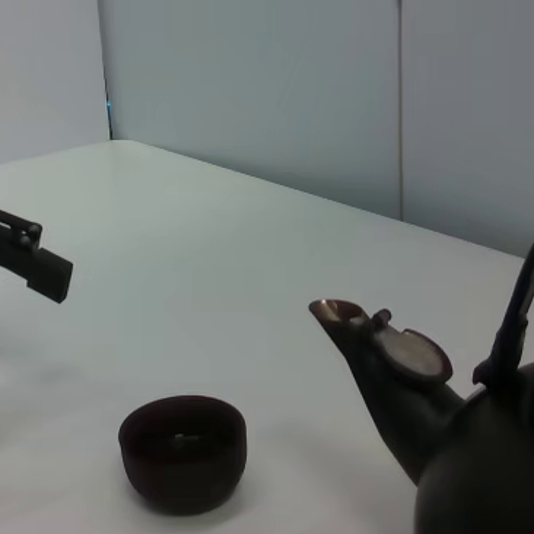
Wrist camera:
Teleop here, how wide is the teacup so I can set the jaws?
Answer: 2 inches.
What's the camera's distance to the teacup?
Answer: 15 inches.
